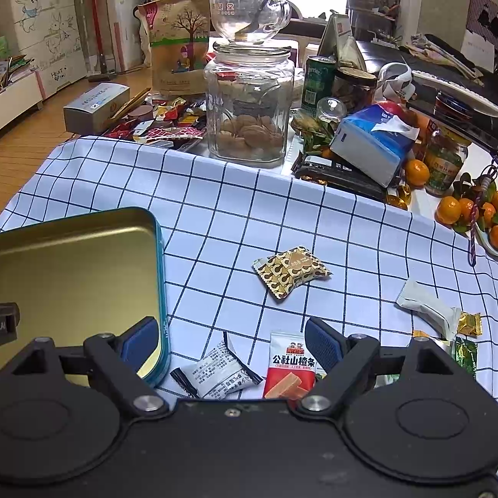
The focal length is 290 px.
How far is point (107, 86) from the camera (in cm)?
46.5
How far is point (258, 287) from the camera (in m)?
0.290
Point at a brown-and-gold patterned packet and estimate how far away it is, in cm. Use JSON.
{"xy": [290, 270], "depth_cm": 27.7}
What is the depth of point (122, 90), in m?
0.467
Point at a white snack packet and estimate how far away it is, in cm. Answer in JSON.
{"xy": [216, 372], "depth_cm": 21.2}
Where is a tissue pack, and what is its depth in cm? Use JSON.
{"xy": [373, 148], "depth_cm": 33.7}
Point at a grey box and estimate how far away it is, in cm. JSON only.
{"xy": [97, 105], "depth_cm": 42.3}
